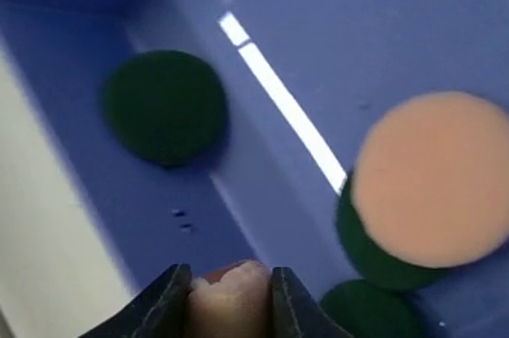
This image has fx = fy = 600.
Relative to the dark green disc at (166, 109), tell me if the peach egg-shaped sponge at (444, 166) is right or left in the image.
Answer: Right
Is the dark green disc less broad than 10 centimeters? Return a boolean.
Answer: True
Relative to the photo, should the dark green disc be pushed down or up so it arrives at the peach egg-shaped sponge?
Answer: Down
